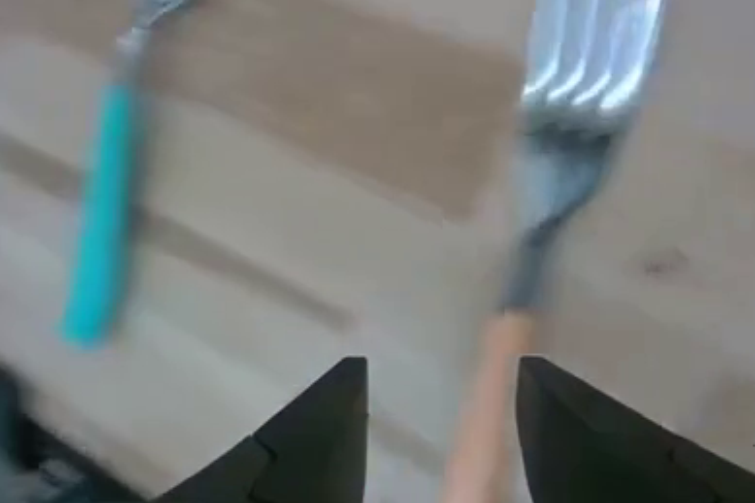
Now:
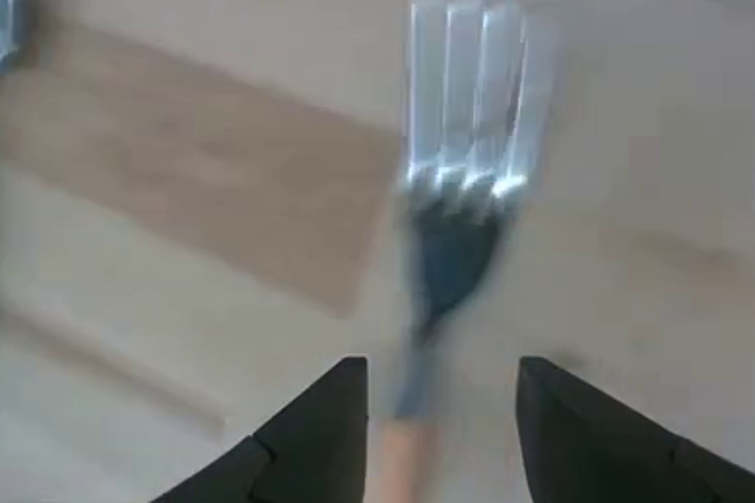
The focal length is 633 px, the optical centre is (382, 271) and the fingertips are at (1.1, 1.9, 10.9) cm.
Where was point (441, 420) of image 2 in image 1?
[550, 315]
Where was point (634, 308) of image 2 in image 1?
[728, 210]
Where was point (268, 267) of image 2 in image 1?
[398, 182]
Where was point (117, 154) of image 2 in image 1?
[271, 85]
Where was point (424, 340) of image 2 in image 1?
[534, 245]
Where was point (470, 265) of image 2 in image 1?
[582, 174]
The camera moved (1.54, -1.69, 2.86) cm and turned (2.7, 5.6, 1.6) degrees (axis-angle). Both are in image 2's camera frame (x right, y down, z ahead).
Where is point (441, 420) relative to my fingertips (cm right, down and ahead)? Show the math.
Match in image 1: (550, 315)
Lens distortion: small
Without the rotation = (550, 315) rotated by (-2.7, -5.6, -1.6) degrees = (487, 340)
Shift in y = 340 - 420 = -80 px
Pixels from centre = 340 - 271 = 69 px
Depth = (focal length × move down - pixels from centre × move ahead) / shift = (633 × (-1.69) - 69 × 2.86) / (-80) = (-1069.77 - 197.34) / (-80) = -1267.11 / (-80) = 15.8 cm
Right of the camera = (x - centre x) × depth / focal length = (441 - 382) × 15.8 / 633 = 1.5 cm
Down from the camera = (y - centre y) × depth / focal length = (420 - 271) × 15.8 / 633 = 3.7 cm
From the fingertips = (right, down, depth) - fingertips = (1.5, 3.7, 15.8) - (1.1, 1.9, 10.9) = (0.4, 1.8, 4.9) cm
Between the fingers? no
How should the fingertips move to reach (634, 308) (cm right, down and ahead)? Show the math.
Match in image 1: (728, 210)
Lens distortion: small
Without the rotation = (728, 210) rotated by (-2.7, -5.6, -1.6) degrees = (649, 234)
Shift in y = 234 - 308 = -74 px
Pixels from centre = 234 - 271 = -37 px
Depth = (focal length × move down - pixels from centre × move ahead) / shift = (633 × (-1.69) - (-37) × 2.86) / (-74) = (-1069.77 - (-105.82)) / (-74) = -963.95 / (-74) = 13.0 cm
Right of the camera = (x - centre x) × depth / focal length = (634 - 382) × 13.0 / 633 = 5.2 cm
Down from the camera = (y - centre y) × depth / focal length = (308 - 271) × 13.0 / 633 = 0.8 cm
From the fingertips = (right, down, depth) - fingertips = (5.2, 0.8, 13.0) - (1.1, 1.9, 10.9) = (4.1, -1.1, 2.1) cm
Between the fingers? no
